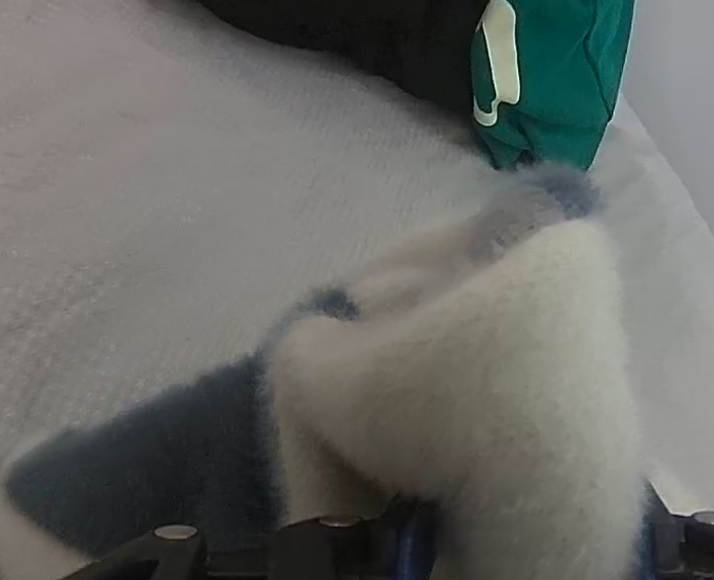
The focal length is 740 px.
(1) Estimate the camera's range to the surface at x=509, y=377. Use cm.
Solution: About 10.5 cm
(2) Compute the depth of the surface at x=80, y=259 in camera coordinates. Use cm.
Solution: About 31.6 cm
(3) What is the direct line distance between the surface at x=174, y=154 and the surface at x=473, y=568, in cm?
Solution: About 31.3 cm
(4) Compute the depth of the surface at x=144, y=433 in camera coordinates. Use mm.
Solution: About 291 mm
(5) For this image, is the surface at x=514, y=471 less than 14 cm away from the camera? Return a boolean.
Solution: True
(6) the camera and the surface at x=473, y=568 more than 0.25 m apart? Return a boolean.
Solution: False
